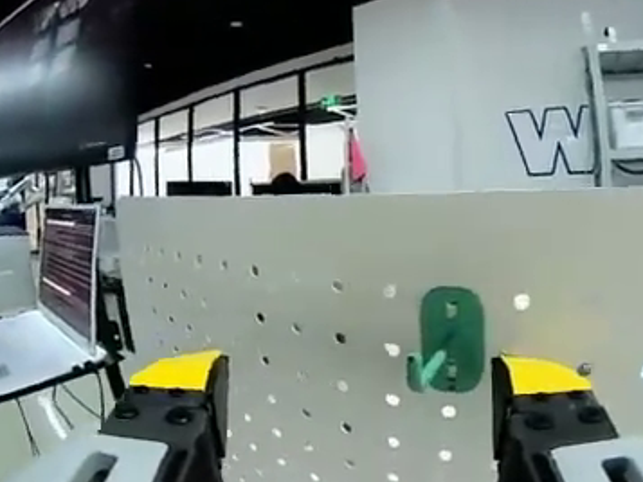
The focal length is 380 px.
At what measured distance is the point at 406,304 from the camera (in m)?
0.148

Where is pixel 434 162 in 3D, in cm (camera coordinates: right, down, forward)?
(76.6, -52.0, 245.3)

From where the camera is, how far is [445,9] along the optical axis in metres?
2.293

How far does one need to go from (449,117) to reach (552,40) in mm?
936

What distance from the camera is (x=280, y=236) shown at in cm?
18.4

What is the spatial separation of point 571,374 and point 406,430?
0.299 ft

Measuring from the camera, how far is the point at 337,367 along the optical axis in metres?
0.174

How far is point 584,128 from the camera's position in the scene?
6.363ft

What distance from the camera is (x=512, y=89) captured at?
2.179 m

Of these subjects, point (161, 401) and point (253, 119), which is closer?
point (161, 401)

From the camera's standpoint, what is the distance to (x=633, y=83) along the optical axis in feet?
5.368

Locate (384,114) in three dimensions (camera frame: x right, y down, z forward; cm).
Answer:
(44.9, -90.6, 259.7)

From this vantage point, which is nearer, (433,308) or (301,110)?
(433,308)

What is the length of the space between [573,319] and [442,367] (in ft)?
0.180

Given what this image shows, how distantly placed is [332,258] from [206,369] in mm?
79

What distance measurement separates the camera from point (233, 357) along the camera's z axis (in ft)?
0.735

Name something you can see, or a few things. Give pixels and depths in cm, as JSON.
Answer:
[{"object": "green hook", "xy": [447, 339], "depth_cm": 13.8}, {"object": "laptop", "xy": [44, 306], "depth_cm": 66.6}]

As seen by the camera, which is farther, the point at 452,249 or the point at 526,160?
the point at 526,160
